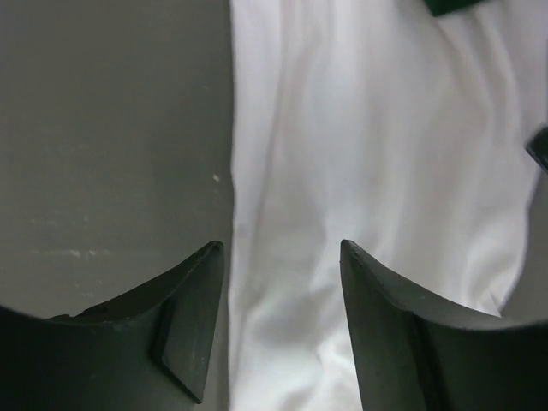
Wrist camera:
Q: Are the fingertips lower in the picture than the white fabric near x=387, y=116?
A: yes
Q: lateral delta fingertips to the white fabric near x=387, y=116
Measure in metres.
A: 0.051 metres right
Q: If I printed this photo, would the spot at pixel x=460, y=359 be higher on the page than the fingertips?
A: no
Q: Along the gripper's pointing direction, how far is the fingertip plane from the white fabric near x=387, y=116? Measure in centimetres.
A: 5.7 centimetres
